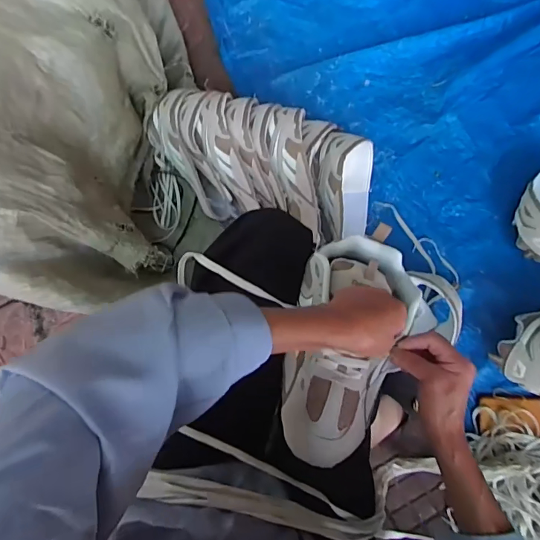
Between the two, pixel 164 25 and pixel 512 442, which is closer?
pixel 512 442

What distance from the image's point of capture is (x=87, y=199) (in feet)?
2.22

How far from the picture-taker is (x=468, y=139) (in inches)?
34.50

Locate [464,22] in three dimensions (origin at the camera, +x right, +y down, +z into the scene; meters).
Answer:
(0.407, -0.517, 0.902)

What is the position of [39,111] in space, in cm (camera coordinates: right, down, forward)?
(-34.9, -24.0, 65.4)

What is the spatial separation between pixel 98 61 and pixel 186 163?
0.697 feet

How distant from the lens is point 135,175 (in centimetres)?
81.0

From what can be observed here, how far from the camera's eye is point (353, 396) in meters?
0.44

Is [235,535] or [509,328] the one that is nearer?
[235,535]

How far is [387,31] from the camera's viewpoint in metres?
0.90

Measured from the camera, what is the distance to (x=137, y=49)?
0.73 m

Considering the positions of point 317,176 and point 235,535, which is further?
point 317,176

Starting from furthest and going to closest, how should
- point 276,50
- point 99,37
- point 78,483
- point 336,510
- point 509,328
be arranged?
1. point 276,50
2. point 509,328
3. point 99,37
4. point 336,510
5. point 78,483

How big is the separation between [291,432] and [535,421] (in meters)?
0.58

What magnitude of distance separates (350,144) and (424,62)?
0.33 metres

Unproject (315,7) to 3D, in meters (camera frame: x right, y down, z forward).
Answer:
(0.098, -0.560, 0.922)

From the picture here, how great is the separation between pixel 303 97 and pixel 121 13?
1.211 ft

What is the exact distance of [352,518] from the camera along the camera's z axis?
17.84 inches

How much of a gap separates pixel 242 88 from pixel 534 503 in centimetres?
93.2

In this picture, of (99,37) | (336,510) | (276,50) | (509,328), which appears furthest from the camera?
(276,50)

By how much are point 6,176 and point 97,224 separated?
135mm

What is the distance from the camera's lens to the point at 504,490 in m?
0.73

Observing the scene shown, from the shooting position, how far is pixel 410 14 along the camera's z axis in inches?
35.69
